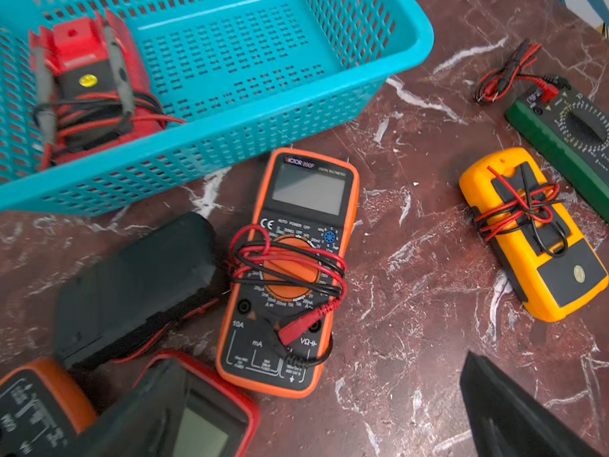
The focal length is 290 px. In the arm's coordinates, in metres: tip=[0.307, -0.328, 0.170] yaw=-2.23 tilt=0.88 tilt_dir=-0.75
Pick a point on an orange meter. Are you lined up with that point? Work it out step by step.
Orange meter: at (291, 276)
Going straight down, the gripper lands at: (306, 350)
Error right in the picture ≈ -0.013 m
Error up in the picture ≈ 0.046 m
Picture right, in the arm's axes = (cos(yaw), sin(yaw)) = (cos(-2.23), sin(-2.23)) = (-0.612, -0.790)
Picture up, in the arm's axes = (-sin(yaw), cos(yaw)) = (0.790, -0.612)
Move = error right * picture right + error up * picture up = -0.013 * (-0.612, -0.790) + 0.046 * (0.790, -0.612) = (0.044, -0.018) m
Target = tip + move = (0.307, -0.328) + (0.044, -0.018) = (0.351, -0.346) m
Length of the move = sqrt(0.044^2 + (-0.018)^2) = 0.048 m
Lined up (within 0.02 m)? 0.048 >= 0.02, so no
